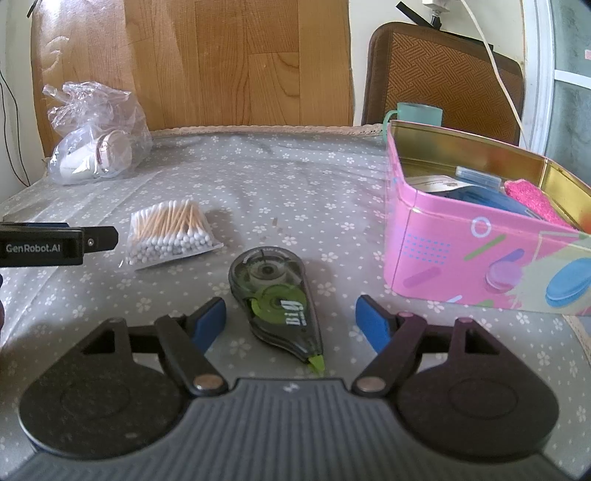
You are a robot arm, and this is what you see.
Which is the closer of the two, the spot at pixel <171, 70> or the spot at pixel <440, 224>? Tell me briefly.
the spot at pixel <440, 224>
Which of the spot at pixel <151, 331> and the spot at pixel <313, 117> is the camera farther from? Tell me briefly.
Farther: the spot at pixel <313, 117>
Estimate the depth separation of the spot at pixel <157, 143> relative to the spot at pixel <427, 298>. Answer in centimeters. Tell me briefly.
I'd say 31.5 centimeters.
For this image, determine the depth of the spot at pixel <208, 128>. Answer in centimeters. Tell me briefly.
Estimated at 45.8 centimeters.
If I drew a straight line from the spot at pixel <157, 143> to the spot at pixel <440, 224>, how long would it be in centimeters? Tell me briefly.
About 51.2 centimeters apart.
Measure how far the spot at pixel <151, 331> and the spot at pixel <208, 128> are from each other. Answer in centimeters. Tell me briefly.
I get 45.3 centimeters.
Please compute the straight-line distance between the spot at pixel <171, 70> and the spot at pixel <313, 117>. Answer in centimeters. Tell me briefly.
My estimate is 27.9 centimeters.
